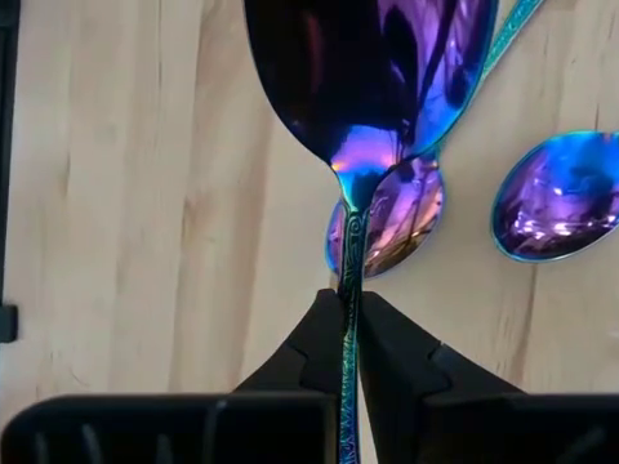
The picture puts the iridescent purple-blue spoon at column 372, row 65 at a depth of 85 mm.
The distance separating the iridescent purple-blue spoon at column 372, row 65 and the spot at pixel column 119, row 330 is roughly 242 mm.
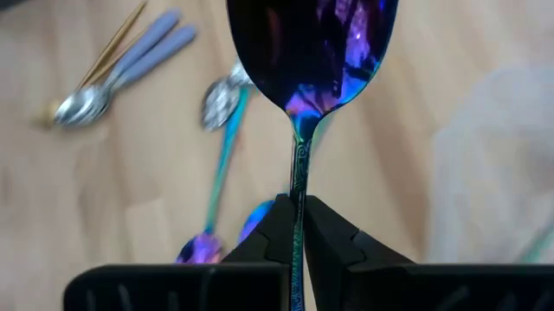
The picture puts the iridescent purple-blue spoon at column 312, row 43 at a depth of 82 mm.
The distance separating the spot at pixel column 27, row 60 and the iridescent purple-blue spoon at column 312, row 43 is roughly 409 mm.
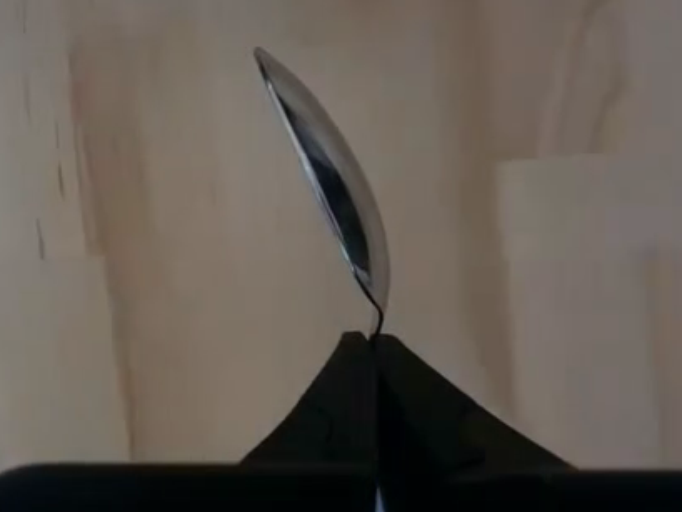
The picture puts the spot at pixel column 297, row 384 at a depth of 189 mm.
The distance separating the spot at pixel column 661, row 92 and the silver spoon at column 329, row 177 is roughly 145 mm.
